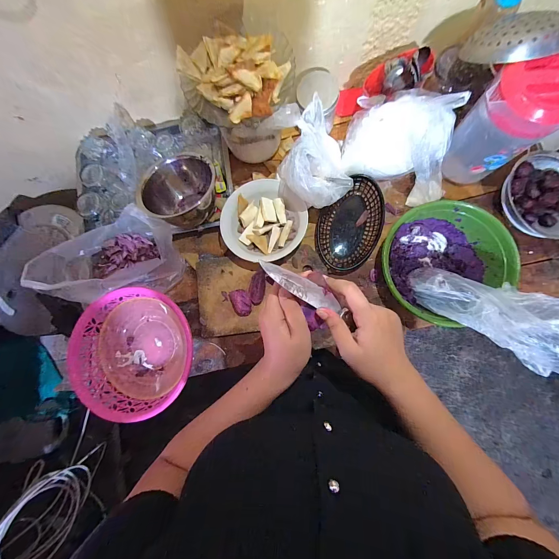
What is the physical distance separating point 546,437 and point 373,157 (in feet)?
5.005

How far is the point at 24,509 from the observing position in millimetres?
794

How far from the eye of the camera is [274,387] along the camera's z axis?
0.327 meters

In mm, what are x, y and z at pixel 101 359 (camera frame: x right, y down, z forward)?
(-391, 175, 577)

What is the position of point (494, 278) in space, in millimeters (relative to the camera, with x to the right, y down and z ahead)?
(426, -1, 522)

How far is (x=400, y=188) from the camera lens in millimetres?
608

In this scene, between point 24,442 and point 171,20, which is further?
point 24,442

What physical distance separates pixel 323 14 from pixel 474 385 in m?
1.464

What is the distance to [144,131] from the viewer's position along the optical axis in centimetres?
59.3

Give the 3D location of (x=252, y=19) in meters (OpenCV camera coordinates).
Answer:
(-0.045, -0.433, 0.439)

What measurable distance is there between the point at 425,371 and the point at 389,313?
1157 mm

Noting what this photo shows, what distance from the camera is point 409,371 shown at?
303mm

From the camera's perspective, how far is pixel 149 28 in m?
0.452

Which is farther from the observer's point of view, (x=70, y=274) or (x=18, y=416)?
(x=18, y=416)

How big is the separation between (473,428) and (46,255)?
65.80 inches

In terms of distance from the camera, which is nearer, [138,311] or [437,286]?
[437,286]

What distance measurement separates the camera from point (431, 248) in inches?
22.08

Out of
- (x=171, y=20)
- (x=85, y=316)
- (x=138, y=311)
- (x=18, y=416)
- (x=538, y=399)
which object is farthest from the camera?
(x=538, y=399)

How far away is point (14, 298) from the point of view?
70.9 centimetres

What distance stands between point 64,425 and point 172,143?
4.118 feet

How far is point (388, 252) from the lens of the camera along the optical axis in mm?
524

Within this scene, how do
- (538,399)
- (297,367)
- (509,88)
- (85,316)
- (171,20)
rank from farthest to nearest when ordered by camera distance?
(538,399) > (85,316) > (171,20) > (509,88) > (297,367)

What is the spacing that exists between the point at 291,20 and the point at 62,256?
0.640 meters
